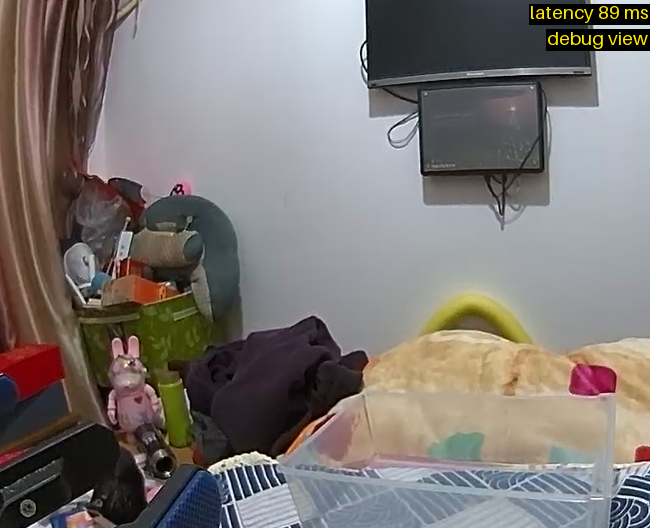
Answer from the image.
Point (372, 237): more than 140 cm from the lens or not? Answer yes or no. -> yes
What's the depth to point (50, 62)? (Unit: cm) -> about 190.5 cm
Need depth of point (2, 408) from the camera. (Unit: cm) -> about 20.2 cm
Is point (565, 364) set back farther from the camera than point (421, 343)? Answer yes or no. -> no
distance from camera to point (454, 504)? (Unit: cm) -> about 31.0 cm
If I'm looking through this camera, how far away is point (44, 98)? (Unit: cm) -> about 191.2 cm
